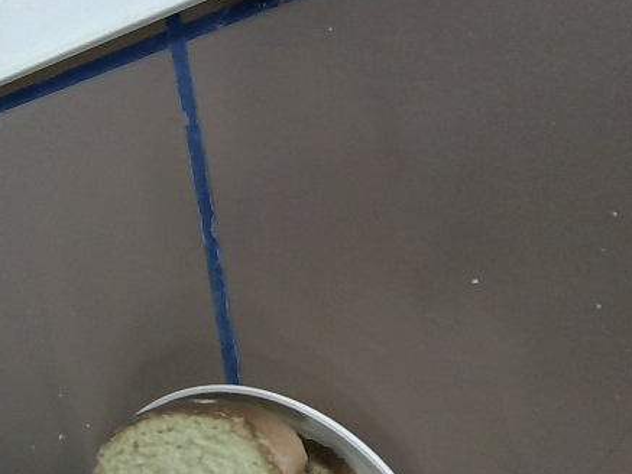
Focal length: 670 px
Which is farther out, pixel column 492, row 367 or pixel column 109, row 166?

pixel column 109, row 166

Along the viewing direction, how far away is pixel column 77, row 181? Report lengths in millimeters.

approximately 383mm

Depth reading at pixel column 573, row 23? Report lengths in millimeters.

approximately 282mm

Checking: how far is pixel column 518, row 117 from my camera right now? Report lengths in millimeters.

approximately 292mm

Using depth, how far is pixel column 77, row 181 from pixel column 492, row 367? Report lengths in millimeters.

approximately 249mm

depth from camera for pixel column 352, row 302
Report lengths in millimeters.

approximately 323mm

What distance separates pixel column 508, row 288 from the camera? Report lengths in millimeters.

approximately 296mm

